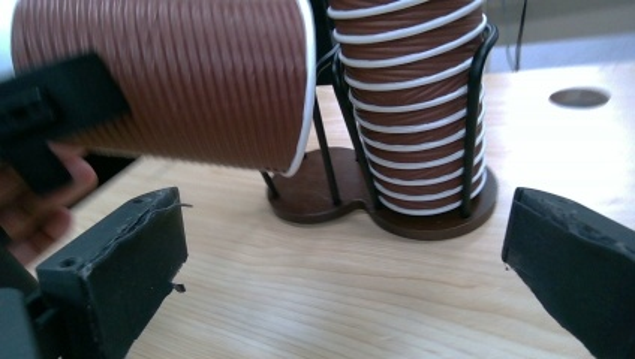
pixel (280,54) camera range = 124 millimeters.
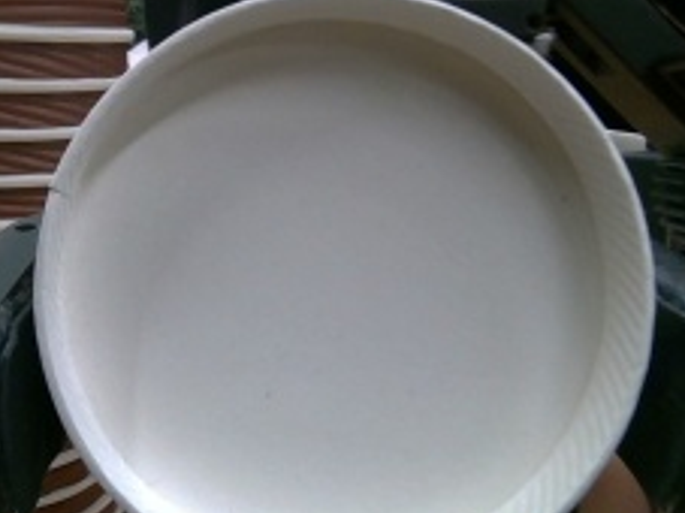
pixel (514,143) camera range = 87 millimeters.
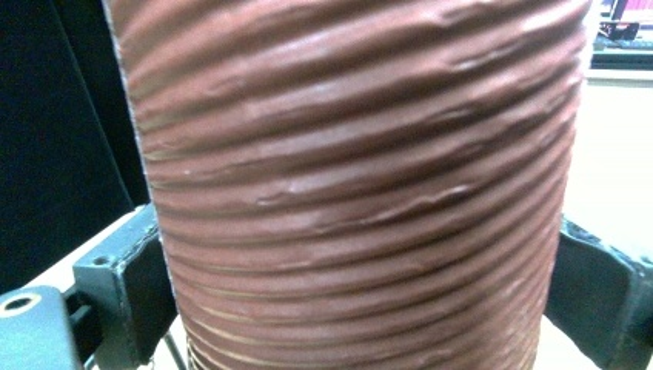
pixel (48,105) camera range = 946 millimeters.
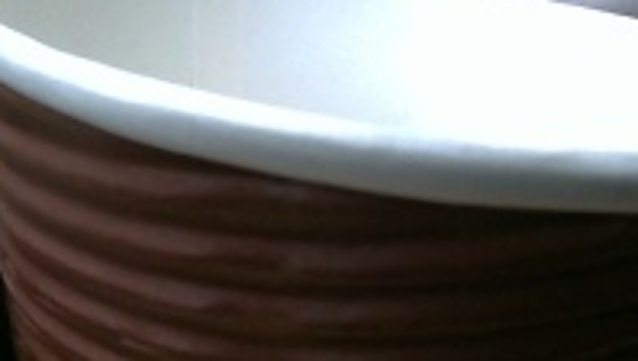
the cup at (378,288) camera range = 45 millimeters.
